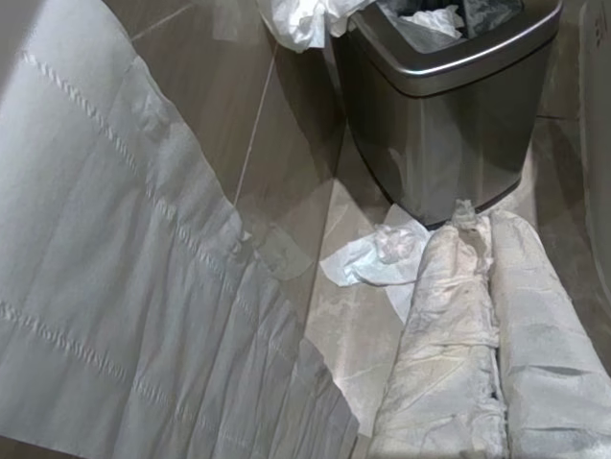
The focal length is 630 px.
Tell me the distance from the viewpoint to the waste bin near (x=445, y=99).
54.5 centimetres.
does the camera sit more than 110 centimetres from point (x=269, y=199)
No.
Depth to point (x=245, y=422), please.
30.5 centimetres.
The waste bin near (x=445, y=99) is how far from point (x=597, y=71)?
33.1 centimetres.
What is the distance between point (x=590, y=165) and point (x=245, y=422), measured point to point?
61.9 centimetres.
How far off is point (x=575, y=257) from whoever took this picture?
73.4 centimetres.
